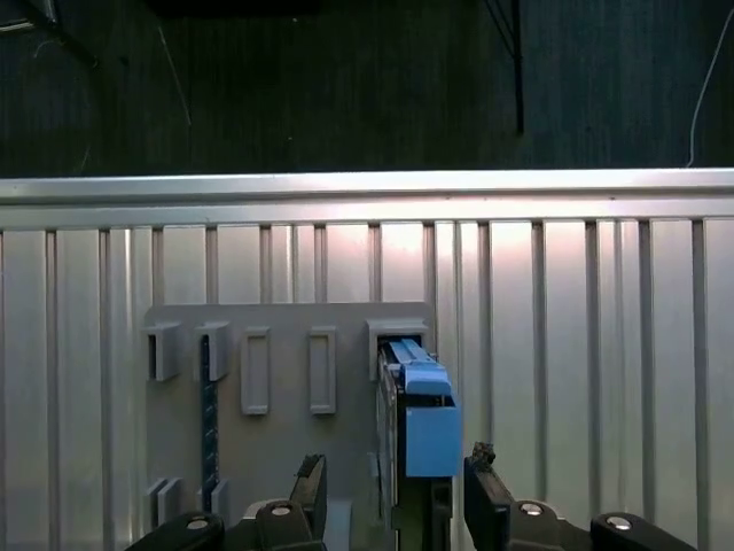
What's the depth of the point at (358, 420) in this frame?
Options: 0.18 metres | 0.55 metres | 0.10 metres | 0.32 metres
0.32 metres
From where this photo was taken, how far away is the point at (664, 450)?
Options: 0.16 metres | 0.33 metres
0.33 metres
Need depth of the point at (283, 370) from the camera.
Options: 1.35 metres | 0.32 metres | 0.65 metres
0.32 metres
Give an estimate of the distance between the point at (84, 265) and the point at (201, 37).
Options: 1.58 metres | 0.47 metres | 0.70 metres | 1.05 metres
1.05 metres
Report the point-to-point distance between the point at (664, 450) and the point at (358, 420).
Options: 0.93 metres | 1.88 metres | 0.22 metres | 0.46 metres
0.22 metres
